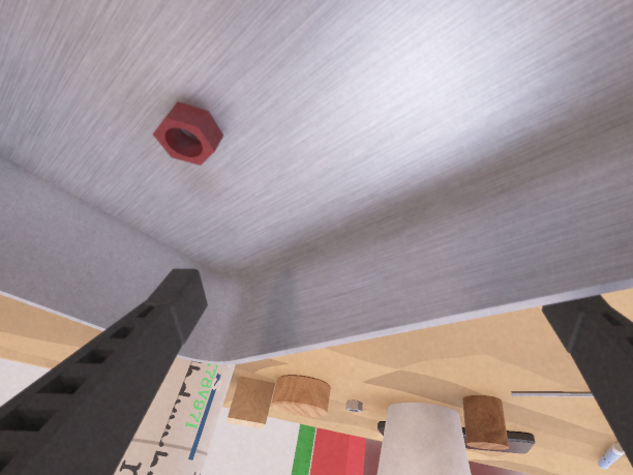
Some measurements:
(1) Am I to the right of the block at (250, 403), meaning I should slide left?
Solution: yes
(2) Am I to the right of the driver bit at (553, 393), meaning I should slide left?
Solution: no
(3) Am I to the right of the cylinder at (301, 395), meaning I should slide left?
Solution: yes
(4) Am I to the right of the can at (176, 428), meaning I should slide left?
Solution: yes
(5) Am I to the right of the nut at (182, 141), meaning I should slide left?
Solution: yes
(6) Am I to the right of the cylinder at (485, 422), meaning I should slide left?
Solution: no
